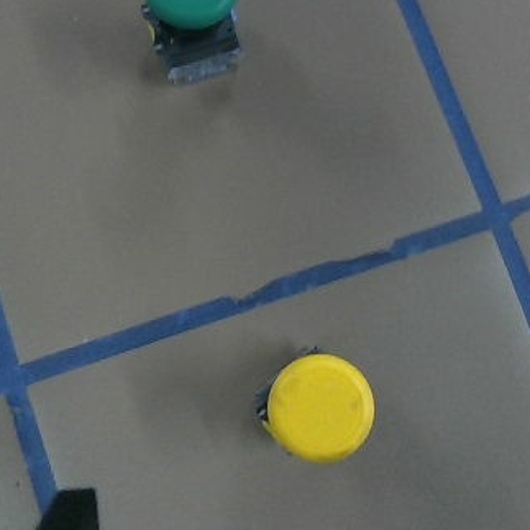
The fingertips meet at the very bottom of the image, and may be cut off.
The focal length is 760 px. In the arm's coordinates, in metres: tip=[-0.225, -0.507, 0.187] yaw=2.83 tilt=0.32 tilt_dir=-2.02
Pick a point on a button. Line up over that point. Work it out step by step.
Button: at (320, 406)
Where the gripper would land: (279, 450)
Offset right in the picture: about 0.011 m
Offset up in the picture: about 0.020 m
Picture right, in the arm's axes = (cos(yaw), sin(yaw)) = (cos(2.83), sin(2.83)) = (-0.952, 0.307)
Picture up, in the arm's axes = (-sin(yaw), cos(yaw)) = (-0.307, -0.952)
Move = offset right * picture right + offset up * picture up = 0.011 * (-0.952, 0.307) + 0.020 * (-0.307, -0.952) = (-0.017, -0.016) m
New position = tip + move = (-0.225, -0.507) + (-0.017, -0.016) = (-0.242, -0.523) m
Length of the move = sqrt((-0.017)^2 + (-0.016)^2) = 0.023 m
Lined up before moving (within 0.02 m)? 0.023 >= 0.02, so no
